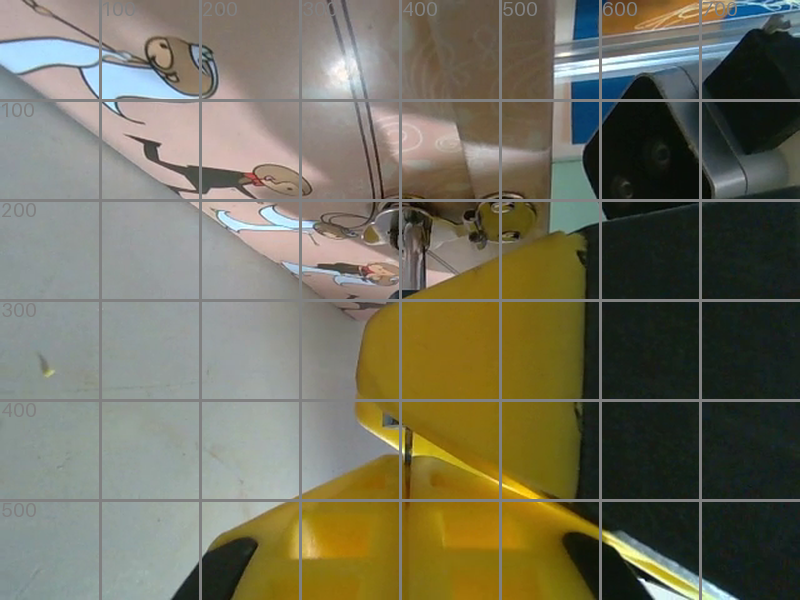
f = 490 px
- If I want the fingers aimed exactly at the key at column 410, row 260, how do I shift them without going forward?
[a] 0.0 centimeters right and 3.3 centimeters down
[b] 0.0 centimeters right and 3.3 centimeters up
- [b]
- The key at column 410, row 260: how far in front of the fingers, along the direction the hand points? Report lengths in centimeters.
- 3.0 centimeters
